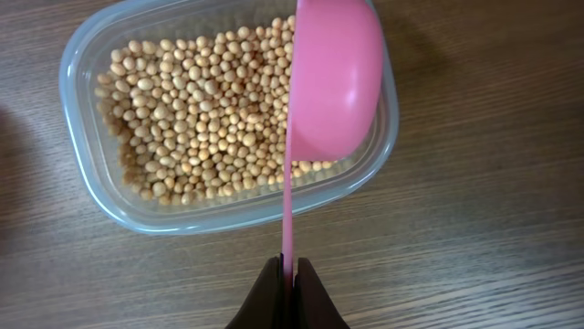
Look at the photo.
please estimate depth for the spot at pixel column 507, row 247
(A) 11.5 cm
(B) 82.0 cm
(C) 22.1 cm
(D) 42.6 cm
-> C
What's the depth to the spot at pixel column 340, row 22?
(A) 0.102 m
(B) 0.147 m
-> A
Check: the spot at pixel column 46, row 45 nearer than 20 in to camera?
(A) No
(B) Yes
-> B
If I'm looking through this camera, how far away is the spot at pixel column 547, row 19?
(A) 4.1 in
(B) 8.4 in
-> B
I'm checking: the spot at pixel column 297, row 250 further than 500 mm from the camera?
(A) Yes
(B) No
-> B
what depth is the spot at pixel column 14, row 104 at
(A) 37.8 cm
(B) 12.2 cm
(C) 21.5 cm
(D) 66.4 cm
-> C
